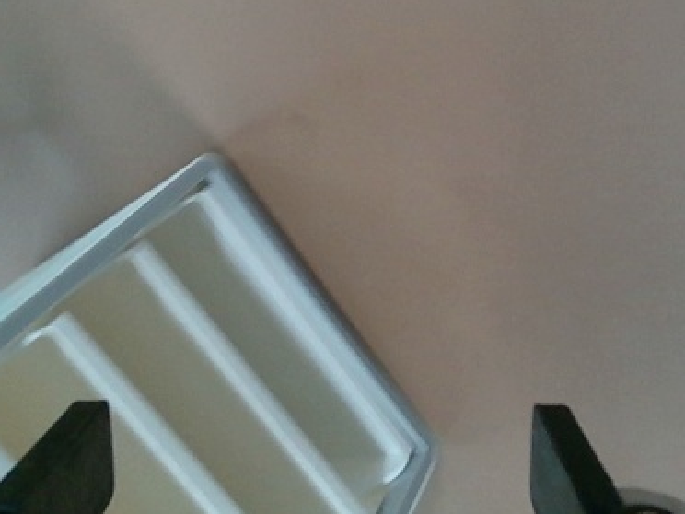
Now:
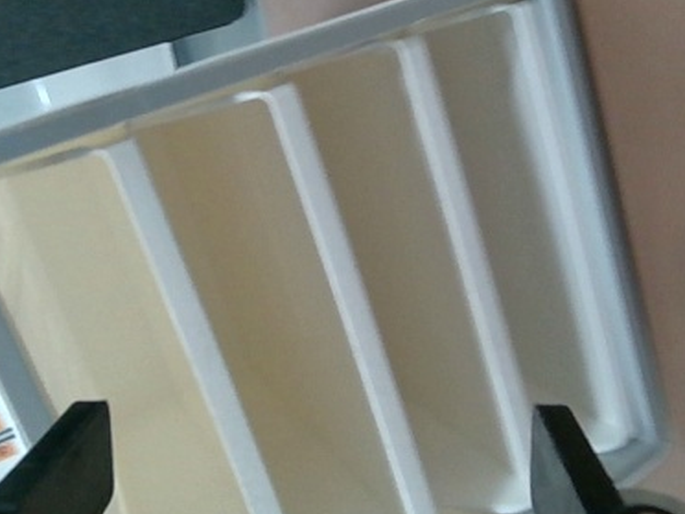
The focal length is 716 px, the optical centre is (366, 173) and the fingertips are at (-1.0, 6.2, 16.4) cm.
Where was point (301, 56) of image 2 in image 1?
[67, 287]
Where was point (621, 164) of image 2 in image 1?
[318, 271]
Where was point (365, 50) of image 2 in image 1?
[108, 266]
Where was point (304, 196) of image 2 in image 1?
[107, 390]
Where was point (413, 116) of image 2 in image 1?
[162, 299]
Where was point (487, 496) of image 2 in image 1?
out of view
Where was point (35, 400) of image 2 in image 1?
out of view
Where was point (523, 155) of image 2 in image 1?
[252, 293]
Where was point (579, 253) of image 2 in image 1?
[318, 343]
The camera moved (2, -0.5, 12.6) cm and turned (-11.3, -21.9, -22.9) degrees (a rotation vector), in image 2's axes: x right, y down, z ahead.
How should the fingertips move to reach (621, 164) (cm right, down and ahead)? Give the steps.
Same point in image 1: (318, 271)
Lens distortion: small
With the camera's turn undone = (318, 271) rotated by (11.3, 21.9, 22.9) degrees = (585, 161)
Shift in x = 585 - 621 = -36 px
Pixels from centre = 585 - 366 = 219 px
Depth = (focal length * move right - pixels from centre * move ahead) / shift = (716 * 2 - 219 * 12.6) / (-36) = (1432 - 2759.4) / (-36) = -1327.4 / (-36) = 36.9 cm
Right of the camera = (x - centre x) * depth / focal length = (621 - 366) * 36.9 / 716 = 13.1 cm
Down from the camera = (y - centre y) * depth / focal length = (164 - 173) * 36.9 / 716 = -0.5 cm
From the fingertips = (right, down, depth) - fingertips = (13.1, -0.5, 36.9) - (-1.0, 6.2, 16.4) = (14.1, -6.7, 20.5) cm
Between the fingers? no
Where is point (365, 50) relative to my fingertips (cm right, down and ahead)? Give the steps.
Same point in image 1: (108, 266)
Lens distortion: small
With the camera's turn undone = (108, 266) rotated by (11.3, 21.9, 22.9) degrees = (398, 76)
Shift in x = 398 - 365 = 33 px
Pixels from centre = 398 - 366 = 32 px
Depth = (focal length * move right - pixels from centre * move ahead) / shift = (716 * 2 - 32 * 12.6) / 33 = (1432 - 403.2) / 33 = 1028.8 / 33 = 31.2 cm
Right of the camera = (x - centre x) * depth / focal length = (365 - 366) * 31.2 / 716 = 0.0 cm
Down from the camera = (y - centre y) * depth / focal length = (50 - 173) * 31.2 / 716 = -5.4 cm
From the fingertips = (right, down, depth) - fingertips = (0.0, -5.4, 31.2) - (-1.0, 6.2, 16.4) = (1.0, -11.6, 14.8) cm
Between the fingers? no
